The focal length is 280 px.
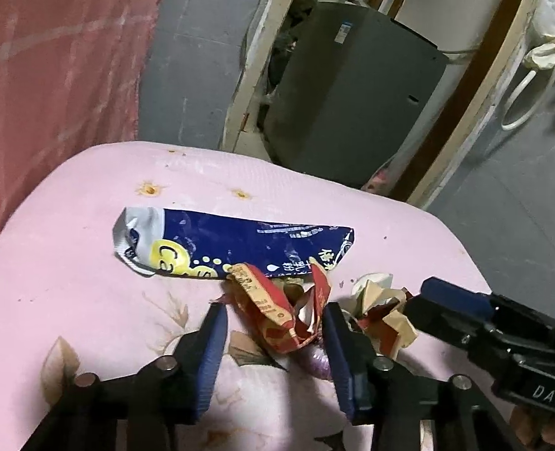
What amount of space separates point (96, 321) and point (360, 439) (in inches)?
5.17

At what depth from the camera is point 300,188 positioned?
253 millimetres

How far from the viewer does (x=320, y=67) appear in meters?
1.010

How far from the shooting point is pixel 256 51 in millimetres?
507

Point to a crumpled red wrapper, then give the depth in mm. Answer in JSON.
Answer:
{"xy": [275, 310], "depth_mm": 118}

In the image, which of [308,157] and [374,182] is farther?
[374,182]

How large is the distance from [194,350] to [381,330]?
9.3 cm

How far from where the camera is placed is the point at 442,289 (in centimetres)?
15.3

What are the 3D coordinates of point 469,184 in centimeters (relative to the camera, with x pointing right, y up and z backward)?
(71.3, 16.1, -85.0)

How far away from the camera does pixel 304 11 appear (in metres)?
1.131

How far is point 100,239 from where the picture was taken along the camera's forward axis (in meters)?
0.129

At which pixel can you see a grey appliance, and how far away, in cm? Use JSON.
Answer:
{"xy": [352, 97], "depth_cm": 98.2}

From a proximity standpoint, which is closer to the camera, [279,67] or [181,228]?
[181,228]

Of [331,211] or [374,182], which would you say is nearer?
[331,211]

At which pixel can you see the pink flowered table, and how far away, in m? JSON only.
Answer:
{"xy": [57, 277], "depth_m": 0.103}

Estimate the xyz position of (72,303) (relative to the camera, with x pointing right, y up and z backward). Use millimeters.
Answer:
(-93, -34, -97)

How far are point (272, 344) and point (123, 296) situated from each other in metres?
0.074

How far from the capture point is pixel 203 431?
0.270ft

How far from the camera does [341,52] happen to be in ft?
2.877

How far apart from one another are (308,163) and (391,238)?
97.5cm
